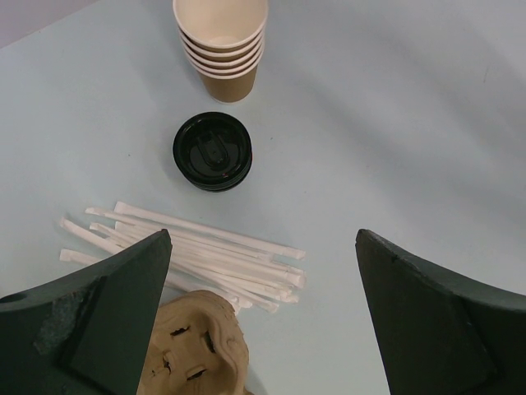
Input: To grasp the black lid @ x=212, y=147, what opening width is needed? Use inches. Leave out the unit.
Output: 3.5
